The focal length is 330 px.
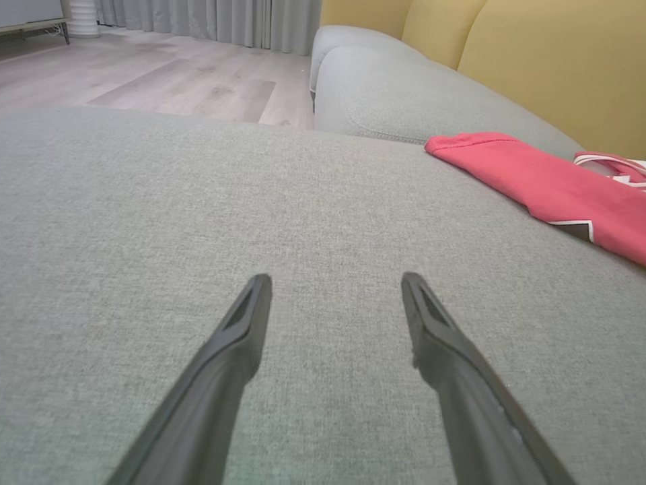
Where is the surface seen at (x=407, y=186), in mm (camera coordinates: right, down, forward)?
(73, -48, 283)

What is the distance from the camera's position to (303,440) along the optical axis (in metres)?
0.124

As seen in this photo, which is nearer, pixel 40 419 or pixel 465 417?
pixel 465 417

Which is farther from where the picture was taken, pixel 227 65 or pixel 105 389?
pixel 227 65

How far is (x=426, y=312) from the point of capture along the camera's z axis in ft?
0.285

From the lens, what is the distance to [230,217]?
0.717ft

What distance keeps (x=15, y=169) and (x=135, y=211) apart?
118 mm

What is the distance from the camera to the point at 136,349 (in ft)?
0.468

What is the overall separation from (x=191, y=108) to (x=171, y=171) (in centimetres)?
145.8

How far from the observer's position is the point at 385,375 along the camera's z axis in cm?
14.7

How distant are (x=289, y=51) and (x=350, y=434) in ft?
12.160

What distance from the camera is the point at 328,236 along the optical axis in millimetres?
215

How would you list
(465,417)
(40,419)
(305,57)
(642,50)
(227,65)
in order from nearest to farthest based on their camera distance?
(465,417)
(40,419)
(642,50)
(227,65)
(305,57)

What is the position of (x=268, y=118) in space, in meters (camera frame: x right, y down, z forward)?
(-0.256, -0.584, 1.579)

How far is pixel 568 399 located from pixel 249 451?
14.9 centimetres

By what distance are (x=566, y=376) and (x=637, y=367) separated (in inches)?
1.96

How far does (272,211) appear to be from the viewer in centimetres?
23.0

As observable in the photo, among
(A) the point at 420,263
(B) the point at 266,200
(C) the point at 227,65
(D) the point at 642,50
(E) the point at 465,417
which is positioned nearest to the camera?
(E) the point at 465,417

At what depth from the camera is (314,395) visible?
0.137 m

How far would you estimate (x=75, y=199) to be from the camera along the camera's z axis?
21.7 cm

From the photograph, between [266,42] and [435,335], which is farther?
[266,42]

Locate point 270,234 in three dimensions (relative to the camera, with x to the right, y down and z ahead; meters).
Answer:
(-0.033, -0.005, 0.210)

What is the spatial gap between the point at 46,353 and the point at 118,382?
36 mm
